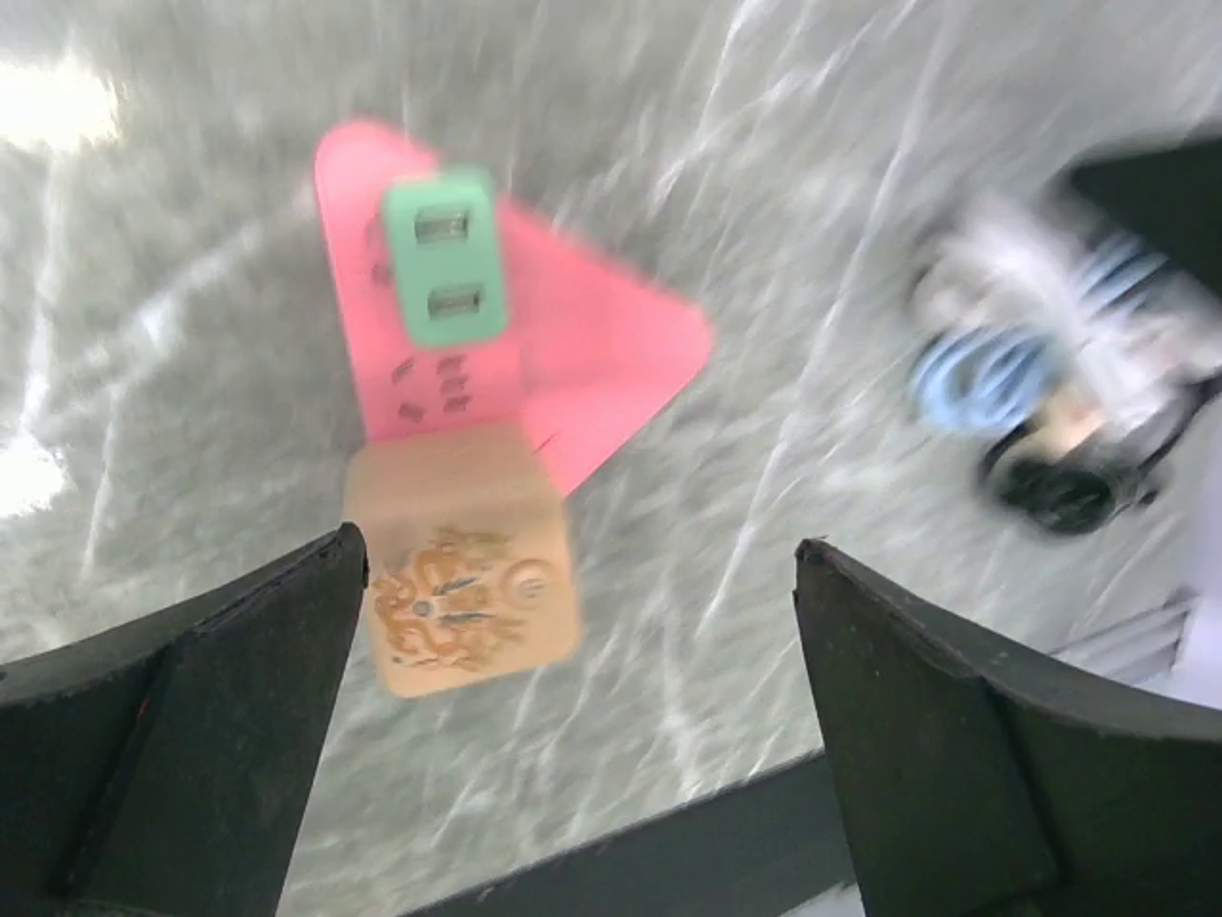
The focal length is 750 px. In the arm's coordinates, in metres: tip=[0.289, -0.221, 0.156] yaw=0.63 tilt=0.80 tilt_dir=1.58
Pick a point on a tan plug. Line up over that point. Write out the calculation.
Tan plug: at (468, 574)
Spot straight below the gripper: (484, 488)
Offset right in the image ≈ -0.005 m
Offset up in the image ≈ -0.021 m
Image right, in the arm's axes = (cos(yaw), sin(yaw)) = (cos(0.63), sin(0.63)) = (0.808, 0.589)
Image up, in the arm's axes = (-sin(yaw), cos(yaw)) = (-0.589, 0.808)
Move = offset right · image right + offset up · image up = -0.005 · (0.808, 0.589) + (-0.021) · (-0.589, 0.808) = (0.008, -0.020) m
Target = tip + move = (0.289, -0.221) + (0.008, -0.020) = (0.297, -0.241) m
Distance to move = √(0.008² + (-0.020)²) = 0.022 m
Lined up to begin with (within 0.02 m)? 0.022 ≥ 0.02, so no
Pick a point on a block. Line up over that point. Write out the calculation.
Block: at (594, 354)
Spot straight below the gripper: (484, 488)
Offset right in the image ≈ 0.056 m
Offset up in the image ≈ 0.027 m
Image right, in the arm's axes = (cos(yaw), sin(yaw)) = (cos(0.63), sin(0.63)) = (0.808, 0.589)
Image up, in the arm's axes = (-sin(yaw), cos(yaw)) = (-0.589, 0.808)
Move = offset right · image right + offset up · image up = 0.056 · (0.808, 0.589) + 0.027 · (-0.589, 0.808) = (0.029, 0.055) m
Target = tip + move = (0.289, -0.221) + (0.029, 0.055) = (0.318, -0.166) m
Distance to move = √(0.029² + 0.055²) = 0.062 m
Lined up to begin with (within 0.02 m)? 0.062 ≥ 0.02, so no
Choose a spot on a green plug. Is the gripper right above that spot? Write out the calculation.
Green plug: at (443, 258)
Spot straight below the gripper: (484, 488)
Offset right in the image ≈ -0.006 m
Offset up in the image ≈ 0.056 m
Image right, in the arm's axes = (cos(yaw), sin(yaw)) = (cos(0.63), sin(0.63)) = (0.808, 0.589)
Image up, in the arm's axes = (-sin(yaw), cos(yaw)) = (-0.589, 0.808)
Move = offset right · image right + offset up · image up = -0.006 · (0.808, 0.589) + 0.056 · (-0.589, 0.808) = (-0.038, 0.042) m
Target = tip + move = (0.289, -0.221) + (-0.038, 0.042) = (0.251, -0.179) m
Distance to move = √((-0.038)² + 0.042²) = 0.057 m
Lined up (within 0.02 m)? 0.057 ≥ 0.02, so no
